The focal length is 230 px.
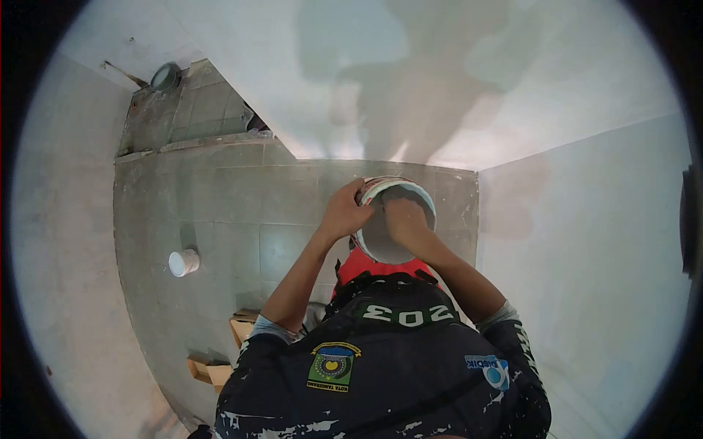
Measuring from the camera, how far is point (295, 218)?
4.655 feet

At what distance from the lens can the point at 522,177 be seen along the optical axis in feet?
3.295

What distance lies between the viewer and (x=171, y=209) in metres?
1.349

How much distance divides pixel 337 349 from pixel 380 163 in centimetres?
137.1

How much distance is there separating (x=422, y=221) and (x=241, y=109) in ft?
5.108

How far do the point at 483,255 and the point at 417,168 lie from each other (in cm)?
74.9

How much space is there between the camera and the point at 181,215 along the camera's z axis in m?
1.353

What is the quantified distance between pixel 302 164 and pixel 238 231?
2.057ft

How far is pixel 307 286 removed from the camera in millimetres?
400

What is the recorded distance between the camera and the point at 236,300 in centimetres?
136.0

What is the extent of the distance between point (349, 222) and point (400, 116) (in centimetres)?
53.3

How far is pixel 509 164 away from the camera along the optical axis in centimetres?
109.1

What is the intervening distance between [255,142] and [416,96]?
1.163 metres

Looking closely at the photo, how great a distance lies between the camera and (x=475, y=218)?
1466 millimetres

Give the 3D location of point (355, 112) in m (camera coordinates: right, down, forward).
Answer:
(0.002, -0.386, 0.729)

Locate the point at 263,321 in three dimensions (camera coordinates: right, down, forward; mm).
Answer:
(-165, 180, 355)

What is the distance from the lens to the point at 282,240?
55.41 inches

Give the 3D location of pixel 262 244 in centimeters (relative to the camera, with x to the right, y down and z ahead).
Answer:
(-61.7, 14.8, 140.7)
